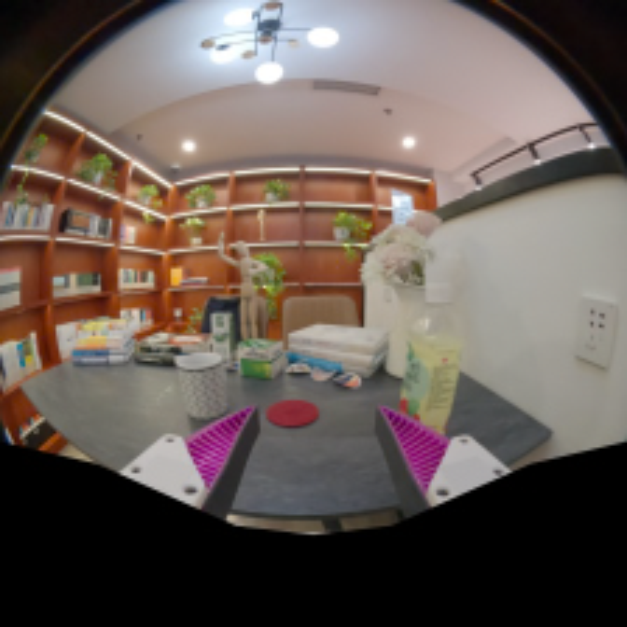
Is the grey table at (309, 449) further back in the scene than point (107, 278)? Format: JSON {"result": false}
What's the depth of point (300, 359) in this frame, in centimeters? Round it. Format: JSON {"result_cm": 62}
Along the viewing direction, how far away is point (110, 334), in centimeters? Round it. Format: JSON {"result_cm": 56}
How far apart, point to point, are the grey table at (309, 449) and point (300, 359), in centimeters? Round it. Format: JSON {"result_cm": 34}
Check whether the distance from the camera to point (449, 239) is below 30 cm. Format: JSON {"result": false}
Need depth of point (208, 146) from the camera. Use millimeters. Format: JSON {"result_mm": 1939}
